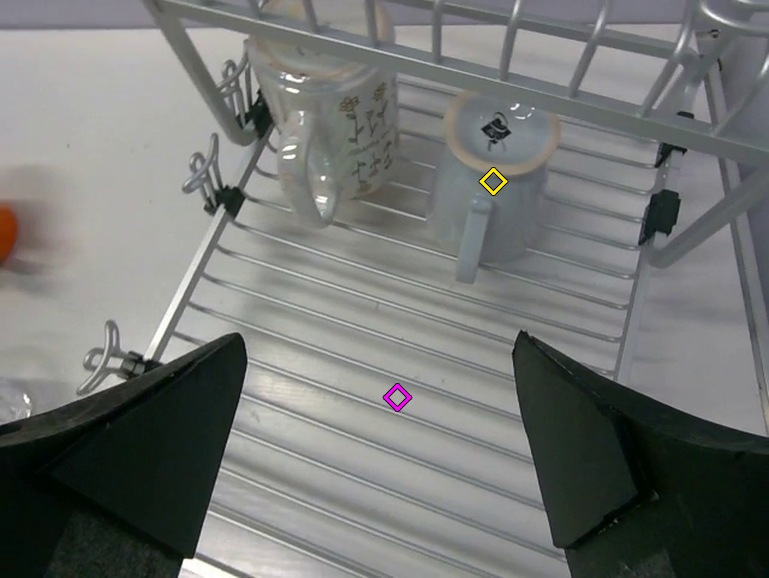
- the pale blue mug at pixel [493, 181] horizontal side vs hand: right
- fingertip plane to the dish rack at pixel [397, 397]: 8.5 centimetres
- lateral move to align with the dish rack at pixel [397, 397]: right: 0.7 centimetres
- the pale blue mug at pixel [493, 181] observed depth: 27.0 centimetres
